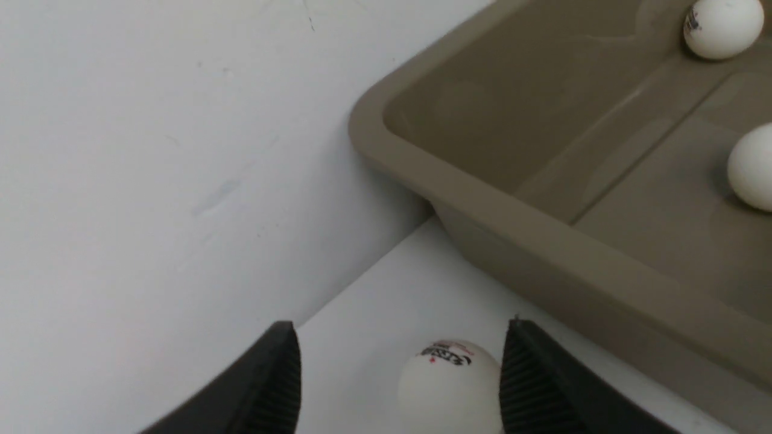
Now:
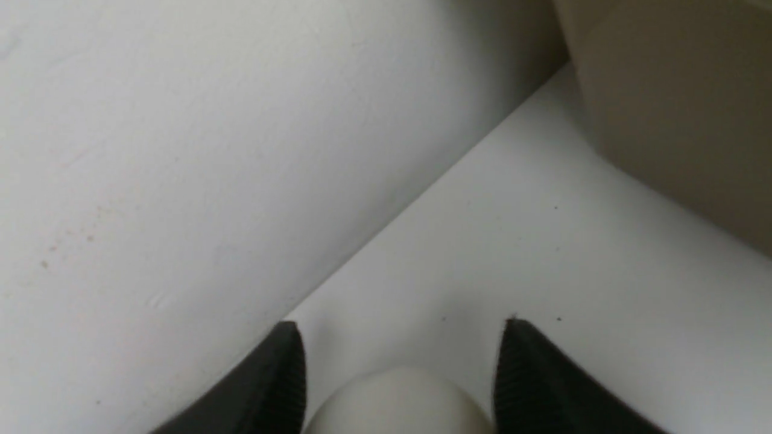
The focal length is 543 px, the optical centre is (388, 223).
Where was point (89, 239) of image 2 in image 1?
[274, 229]
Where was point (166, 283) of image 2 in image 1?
[297, 259]
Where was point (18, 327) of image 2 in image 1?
[238, 271]
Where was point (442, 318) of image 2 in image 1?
[438, 287]
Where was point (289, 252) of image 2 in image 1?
[352, 251]
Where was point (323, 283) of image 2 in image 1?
[367, 273]
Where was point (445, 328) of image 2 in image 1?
[440, 292]
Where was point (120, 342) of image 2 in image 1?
[272, 289]
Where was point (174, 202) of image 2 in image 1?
[308, 215]
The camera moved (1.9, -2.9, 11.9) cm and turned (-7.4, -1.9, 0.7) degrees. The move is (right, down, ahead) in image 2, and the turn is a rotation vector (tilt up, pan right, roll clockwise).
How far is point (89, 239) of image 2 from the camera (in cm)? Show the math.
Match in image 1: (274, 229)
Lens distortion: small
Corrected for the turn = (274, 229) rotated by (7.4, 1.9, -0.7) degrees = (292, 160)
Parallax in x = 292 - 89 = 203 px
Pixels from centre = 292 - 388 = -96 px
Depth = (focal length × move right - pixels from centre × move ahead) / parallax = (543 × 1.9 - (-96) × 11.9) / 203 = (1031.7 - (-1142.4)) / 203 = 2174.1 / 203 = 10.7 cm
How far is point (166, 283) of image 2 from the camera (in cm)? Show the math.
Match in image 1: (297, 259)
Lens distortion: small
Corrected for the turn = (297, 259) rotated by (7.4, 1.9, -0.7) degrees = (315, 190)
Parallax in x = 315 - 166 = 149 px
Pixels from centre = 315 - 388 = -73 px
Depth = (focal length × move right - pixels from centre × move ahead) / parallax = (543 × 1.9 - (-73) × 11.9) / 149 = (1031.7 - (-868.7)) / 149 = 1900.4 / 149 = 12.8 cm
